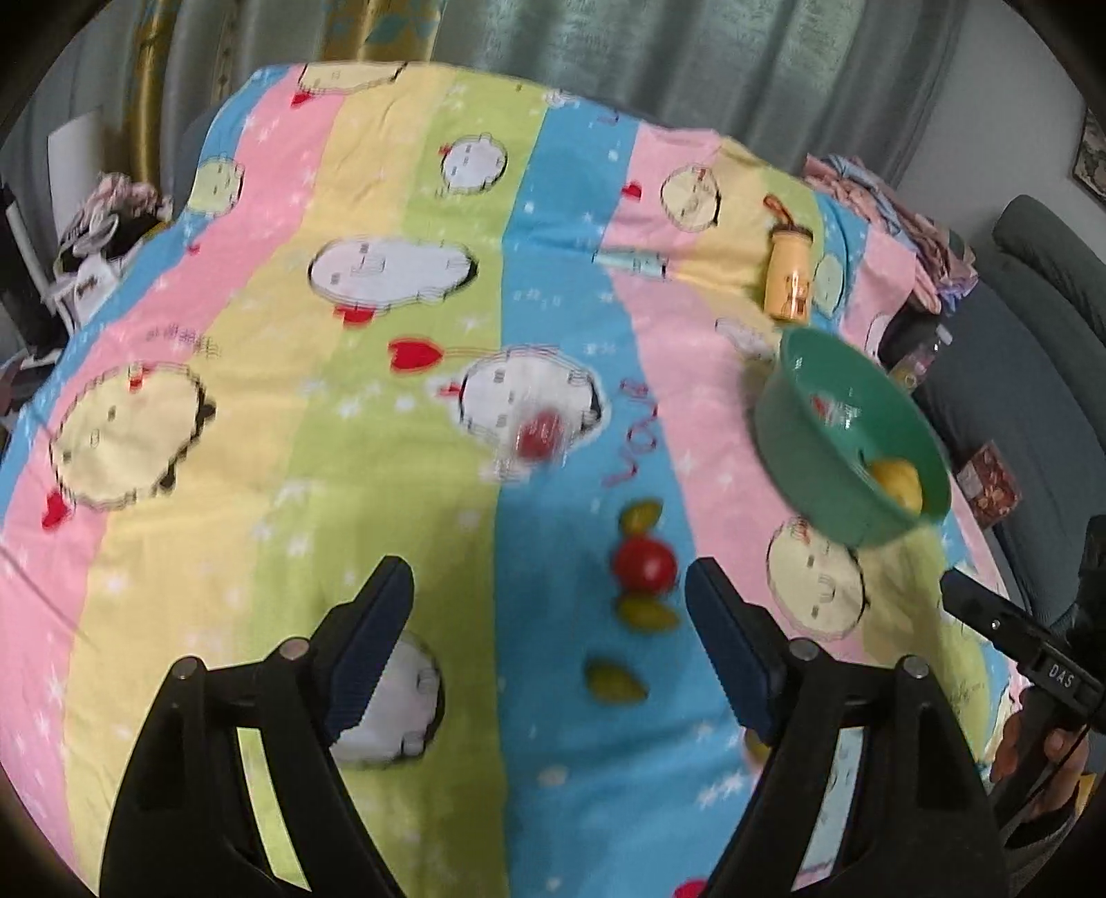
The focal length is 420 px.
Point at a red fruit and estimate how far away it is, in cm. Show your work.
Pixel: (643, 562)
Endpoints: (641, 591), (649, 536)
Span in the image = √((649 − 641)² + (591 − 536)²) = 56 px
Actual span ≈ 2.8 cm
Depth = focal length × actual span / span in the image = 420 × 2.8 / 56 = 21.0 cm
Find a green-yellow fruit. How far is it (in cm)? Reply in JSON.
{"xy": [612, 684], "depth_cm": 16.9}
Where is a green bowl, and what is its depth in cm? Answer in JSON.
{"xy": [816, 459], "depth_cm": 24.5}
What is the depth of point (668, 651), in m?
0.193
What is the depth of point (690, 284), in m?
0.509
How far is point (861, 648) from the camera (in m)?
0.210
